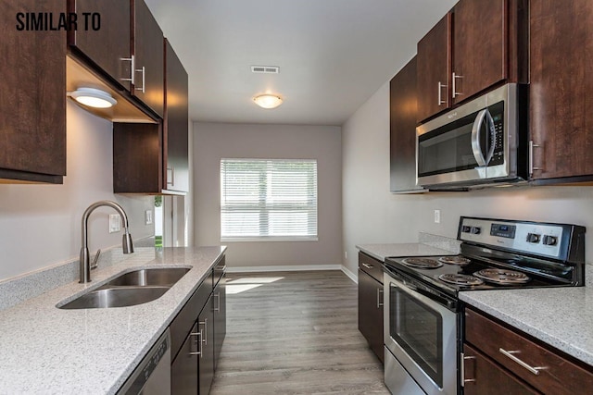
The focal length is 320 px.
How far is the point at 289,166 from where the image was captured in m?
5.80

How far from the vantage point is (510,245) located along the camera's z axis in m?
1.81

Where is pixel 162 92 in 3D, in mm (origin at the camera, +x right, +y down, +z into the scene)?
(-840, -657, 2018)

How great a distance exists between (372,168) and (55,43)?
3684mm

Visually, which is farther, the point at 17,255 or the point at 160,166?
the point at 160,166

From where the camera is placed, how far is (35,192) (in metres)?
1.43

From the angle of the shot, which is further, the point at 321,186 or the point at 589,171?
the point at 321,186

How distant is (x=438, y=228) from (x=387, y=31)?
66.4 inches

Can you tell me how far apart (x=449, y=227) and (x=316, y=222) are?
134 inches

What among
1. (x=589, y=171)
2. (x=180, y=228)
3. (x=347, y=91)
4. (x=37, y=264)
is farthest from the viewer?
(x=180, y=228)

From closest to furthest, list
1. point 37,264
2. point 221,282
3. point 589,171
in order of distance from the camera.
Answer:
point 589,171 → point 37,264 → point 221,282

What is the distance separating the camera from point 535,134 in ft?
4.48

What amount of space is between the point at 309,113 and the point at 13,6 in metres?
4.32

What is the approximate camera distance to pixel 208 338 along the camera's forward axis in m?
1.99

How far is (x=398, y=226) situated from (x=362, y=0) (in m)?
2.24

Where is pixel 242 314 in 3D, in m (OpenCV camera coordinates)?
(-0.61, 1.30, 3.60)

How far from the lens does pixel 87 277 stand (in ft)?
5.36

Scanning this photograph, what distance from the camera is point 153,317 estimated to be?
1150 mm

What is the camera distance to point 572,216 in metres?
1.55

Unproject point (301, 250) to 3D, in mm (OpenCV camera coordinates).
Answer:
(92, 954, 5812)

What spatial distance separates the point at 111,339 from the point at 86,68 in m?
0.98

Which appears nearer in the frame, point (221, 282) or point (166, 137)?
point (166, 137)

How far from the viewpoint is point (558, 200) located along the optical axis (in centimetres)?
162
